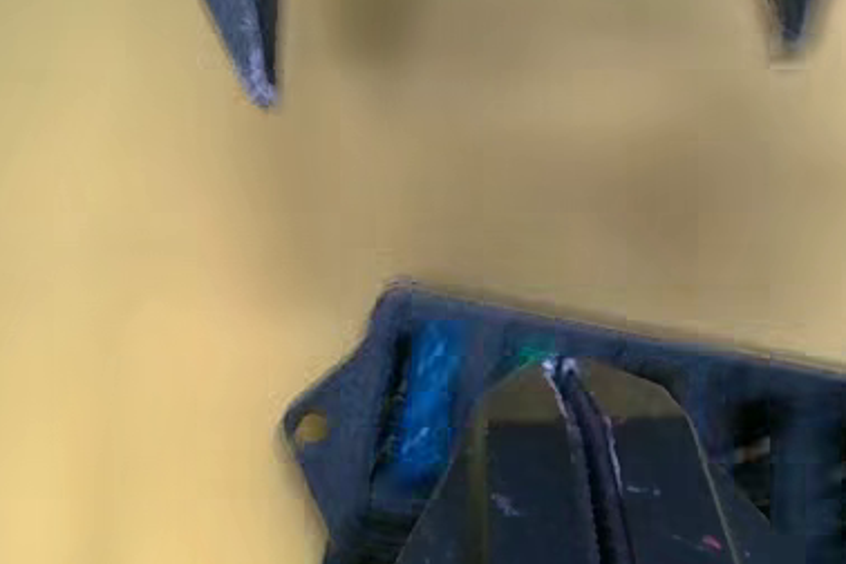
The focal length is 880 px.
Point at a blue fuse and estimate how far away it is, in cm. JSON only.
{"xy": [421, 442], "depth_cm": 11.9}
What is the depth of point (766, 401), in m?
0.122
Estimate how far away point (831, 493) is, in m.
0.120
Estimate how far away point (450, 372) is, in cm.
12.1
